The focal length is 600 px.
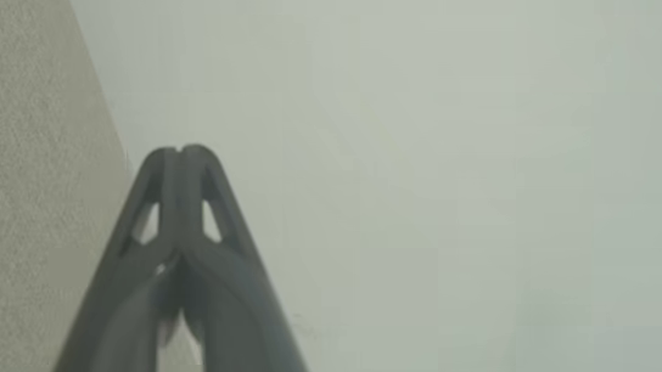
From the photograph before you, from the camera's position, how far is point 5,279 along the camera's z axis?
24.6 centimetres

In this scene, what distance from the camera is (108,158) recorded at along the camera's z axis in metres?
0.396

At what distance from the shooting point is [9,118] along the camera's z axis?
26.2cm

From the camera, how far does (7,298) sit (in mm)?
247

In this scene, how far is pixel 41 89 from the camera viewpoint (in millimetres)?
300

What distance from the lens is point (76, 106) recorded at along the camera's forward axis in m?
0.347
